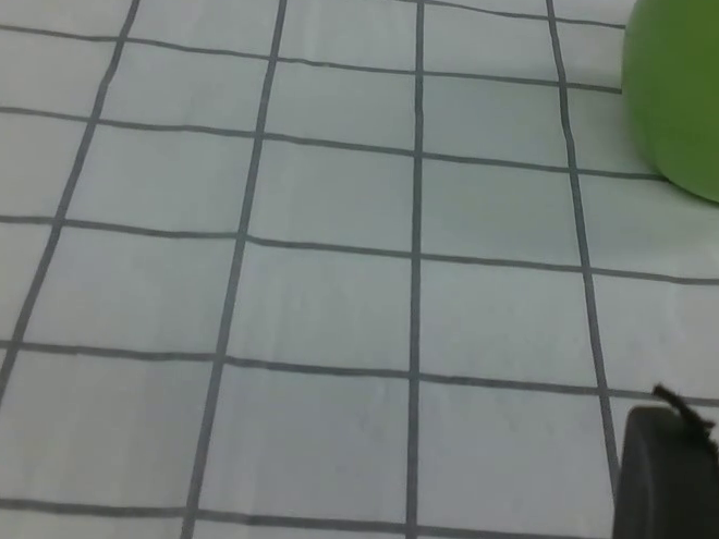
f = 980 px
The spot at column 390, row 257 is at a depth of 11.0 inches.
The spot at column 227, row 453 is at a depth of 9.3 inches.
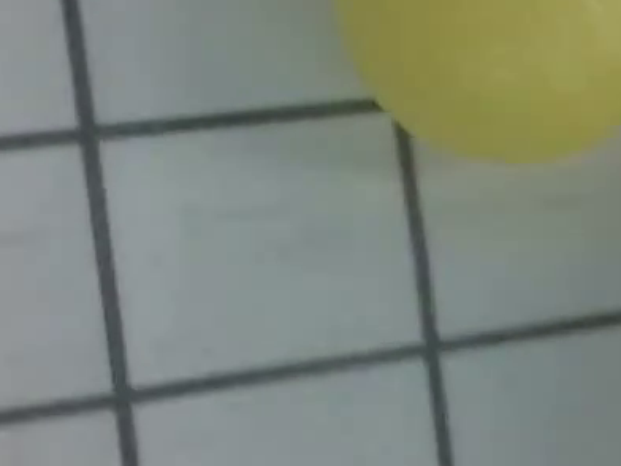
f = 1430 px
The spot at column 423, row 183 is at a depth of 9.8 inches.
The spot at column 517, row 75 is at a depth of 8.6 inches.
